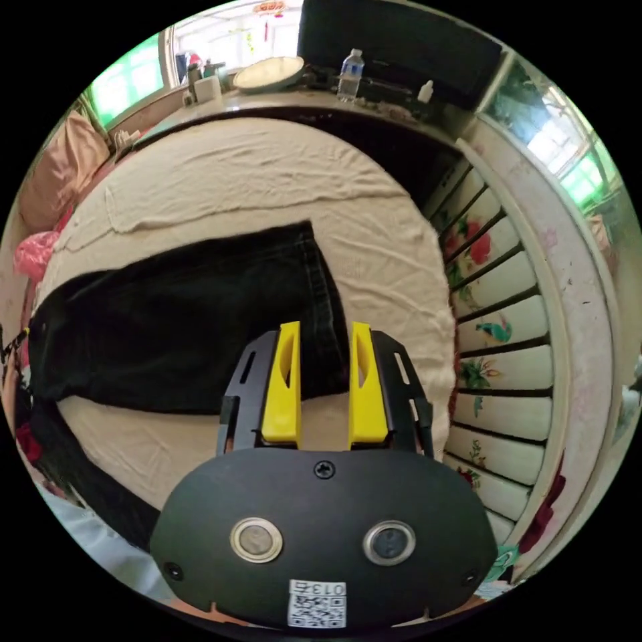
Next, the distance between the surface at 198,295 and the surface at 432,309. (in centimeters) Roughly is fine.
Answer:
31 cm
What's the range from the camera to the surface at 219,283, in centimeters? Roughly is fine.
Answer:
21 cm
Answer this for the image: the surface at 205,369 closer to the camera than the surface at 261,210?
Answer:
yes
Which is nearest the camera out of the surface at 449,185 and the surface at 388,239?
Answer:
the surface at 388,239
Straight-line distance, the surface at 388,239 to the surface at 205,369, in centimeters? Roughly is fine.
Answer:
31 cm
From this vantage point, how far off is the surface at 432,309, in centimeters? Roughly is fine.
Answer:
24 cm
